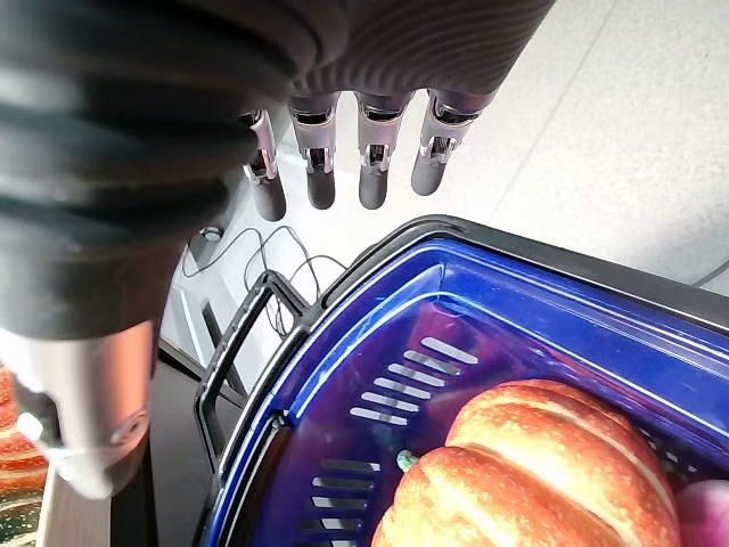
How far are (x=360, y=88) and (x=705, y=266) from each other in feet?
1.751

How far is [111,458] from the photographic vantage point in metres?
0.064

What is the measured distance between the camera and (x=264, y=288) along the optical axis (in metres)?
0.281

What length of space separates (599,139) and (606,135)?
1.0 cm

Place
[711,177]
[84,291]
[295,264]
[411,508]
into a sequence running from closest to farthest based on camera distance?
[84,291] → [411,508] → [711,177] → [295,264]

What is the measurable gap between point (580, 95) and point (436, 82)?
712 millimetres

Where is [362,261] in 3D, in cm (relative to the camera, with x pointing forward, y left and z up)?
(20.6, -0.9, 1.6)

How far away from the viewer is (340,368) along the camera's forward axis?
0.219 metres

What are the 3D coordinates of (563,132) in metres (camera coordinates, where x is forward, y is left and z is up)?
(0.609, -0.366, 0.264)

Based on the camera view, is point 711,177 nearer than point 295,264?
Yes

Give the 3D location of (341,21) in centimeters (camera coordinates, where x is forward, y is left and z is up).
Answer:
(5.7, 0.1, 4.2)

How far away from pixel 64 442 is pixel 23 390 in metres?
0.012

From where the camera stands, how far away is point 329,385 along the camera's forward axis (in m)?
0.223

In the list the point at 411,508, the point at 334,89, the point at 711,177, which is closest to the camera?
the point at 334,89

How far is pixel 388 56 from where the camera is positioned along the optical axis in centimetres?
7.2

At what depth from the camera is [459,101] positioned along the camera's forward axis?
11.0 centimetres

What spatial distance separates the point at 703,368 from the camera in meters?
0.122

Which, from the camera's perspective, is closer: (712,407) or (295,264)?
(712,407)

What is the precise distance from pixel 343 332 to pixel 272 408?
6.8cm

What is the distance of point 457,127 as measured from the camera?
12.9cm

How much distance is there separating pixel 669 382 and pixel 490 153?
2.177 feet

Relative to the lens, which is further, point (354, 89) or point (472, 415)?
point (472, 415)

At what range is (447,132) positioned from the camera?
13.3cm
